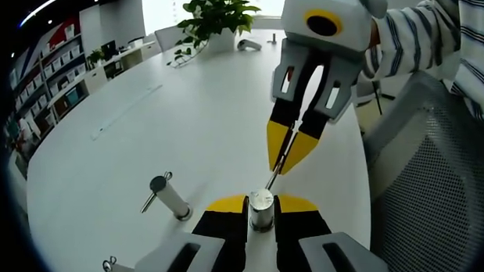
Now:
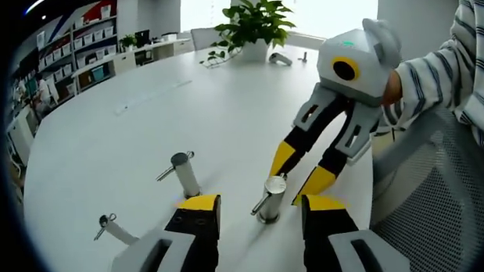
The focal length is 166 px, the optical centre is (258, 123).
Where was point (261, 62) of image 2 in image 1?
[229, 51]
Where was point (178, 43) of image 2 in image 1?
[145, 47]
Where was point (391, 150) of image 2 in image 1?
[379, 125]
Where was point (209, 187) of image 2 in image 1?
[196, 202]
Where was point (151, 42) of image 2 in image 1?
[118, 52]
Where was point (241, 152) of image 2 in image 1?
[223, 155]
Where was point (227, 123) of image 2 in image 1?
[204, 126]
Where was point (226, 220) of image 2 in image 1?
hidden
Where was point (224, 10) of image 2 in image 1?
[184, 5]
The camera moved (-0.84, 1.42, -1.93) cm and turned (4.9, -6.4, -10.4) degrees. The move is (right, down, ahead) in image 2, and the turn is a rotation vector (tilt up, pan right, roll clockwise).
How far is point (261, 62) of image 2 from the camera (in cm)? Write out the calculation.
Same point in image 1: (229, 51)
Lens distortion: too large to triangulate
Depth ≈ 82.9 cm
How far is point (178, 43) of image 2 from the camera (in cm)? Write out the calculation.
Same point in image 1: (145, 47)
Lens distortion: too large to triangulate
Depth ≈ 262.1 cm
